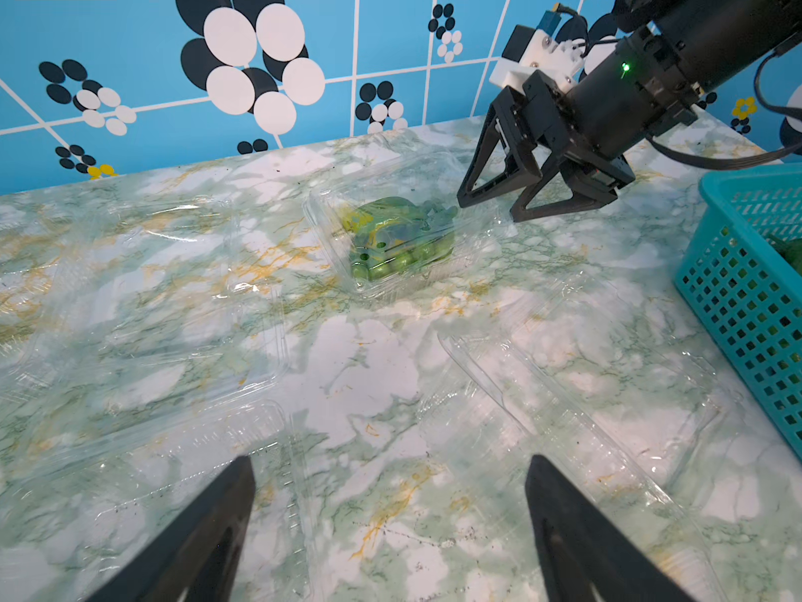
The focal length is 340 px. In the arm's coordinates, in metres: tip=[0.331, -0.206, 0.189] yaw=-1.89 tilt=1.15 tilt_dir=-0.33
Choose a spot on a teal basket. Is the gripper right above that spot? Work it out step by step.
Teal basket: pixel (773, 324)
Spot straight below the gripper: (375, 531)
Gap right in the picture ≈ 0.304 m
Gap up in the picture ≈ 0.118 m
Picture right, in the arm's axes = (cos(yaw), sin(yaw)) = (cos(-1.89), sin(-1.89)) = (-0.314, -0.949)
Picture up, in the arm's axes = (-sin(yaw), cos(yaw)) = (0.949, -0.314)
Move = gap right × picture right + gap up × picture up = 0.304 × (-0.314, -0.949) + 0.118 × (0.949, -0.314) = (0.017, -0.326) m
Target = tip + move = (0.331, -0.206) + (0.017, -0.326) = (0.348, -0.532) m
Distance to move = √(0.017² + (-0.326)²) = 0.326 m
Lined up (within 0.02 m)? 0.326 ≥ 0.02, so no
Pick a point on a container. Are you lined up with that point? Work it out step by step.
Container: pixel (399, 239)
Spot straight below the gripper: (375, 531)
Gap right in the picture ≈ 0.020 m
Gap up in the picture ≈ 0.224 m
Picture right, in the arm's axes = (cos(yaw), sin(yaw)) = (cos(-1.89), sin(-1.89)) = (-0.314, -0.949)
Picture up, in the arm's axes = (-sin(yaw), cos(yaw)) = (0.949, -0.314)
Move = gap right × picture right + gap up × picture up = 0.020 × (-0.314, -0.949) + 0.224 × (0.949, -0.314) = (0.206, -0.089) m
Target = tip + move = (0.331, -0.206) + (0.206, -0.089) = (0.537, -0.295) m
Distance to move = √(0.206² + (-0.089)²) = 0.224 m
Lined up (within 0.02 m)? 0.224 ≥ 0.02, so no
